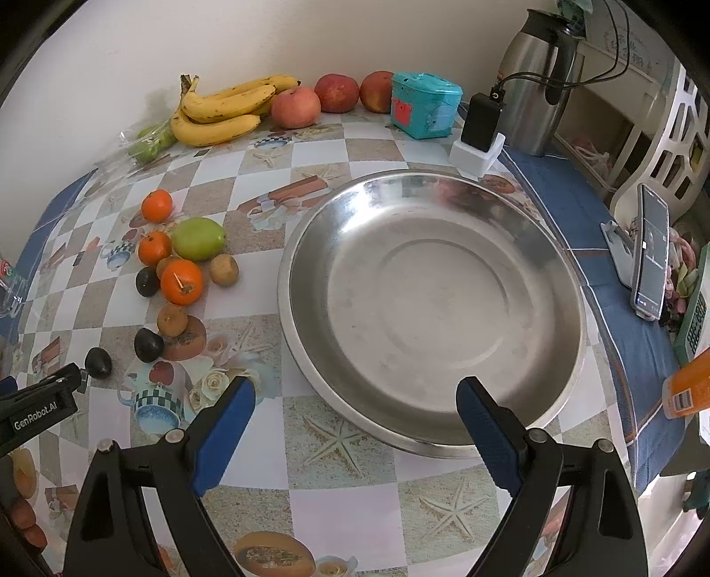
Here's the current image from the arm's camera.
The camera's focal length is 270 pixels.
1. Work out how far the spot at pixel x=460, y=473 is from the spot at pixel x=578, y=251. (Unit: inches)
11
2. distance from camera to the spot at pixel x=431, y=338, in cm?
19
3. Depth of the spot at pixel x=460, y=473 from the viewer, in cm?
14
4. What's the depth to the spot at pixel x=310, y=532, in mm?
124
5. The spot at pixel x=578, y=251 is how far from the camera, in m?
0.23
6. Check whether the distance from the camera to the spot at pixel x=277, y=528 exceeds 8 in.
No.
